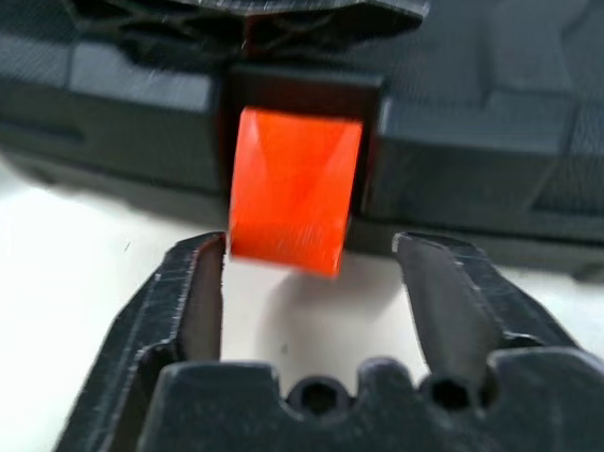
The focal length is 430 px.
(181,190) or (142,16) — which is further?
(181,190)

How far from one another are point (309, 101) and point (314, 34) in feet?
0.044

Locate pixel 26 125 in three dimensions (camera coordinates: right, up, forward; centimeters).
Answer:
(-7.5, 2.7, 11.1)

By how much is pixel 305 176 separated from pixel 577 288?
0.093 m

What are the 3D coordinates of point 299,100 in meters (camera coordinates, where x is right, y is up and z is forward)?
(-0.001, 0.028, 0.095)

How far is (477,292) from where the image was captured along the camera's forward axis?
0.075 meters

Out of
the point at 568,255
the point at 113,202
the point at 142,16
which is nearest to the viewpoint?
the point at 142,16

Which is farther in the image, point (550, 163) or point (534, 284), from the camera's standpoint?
point (534, 284)

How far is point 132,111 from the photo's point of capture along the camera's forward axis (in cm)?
9.3

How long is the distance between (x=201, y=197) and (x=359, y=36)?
57 mm

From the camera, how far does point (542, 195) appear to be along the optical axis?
0.093 meters

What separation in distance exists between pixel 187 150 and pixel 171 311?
0.154 feet

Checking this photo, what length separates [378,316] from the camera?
0.123 m

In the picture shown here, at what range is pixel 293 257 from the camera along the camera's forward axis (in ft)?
0.324

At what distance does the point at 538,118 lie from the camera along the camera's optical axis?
8.7 cm

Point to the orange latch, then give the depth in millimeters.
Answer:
[293,190], 94 millimeters

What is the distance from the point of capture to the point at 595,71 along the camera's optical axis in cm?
9.1

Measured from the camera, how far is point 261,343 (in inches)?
4.68
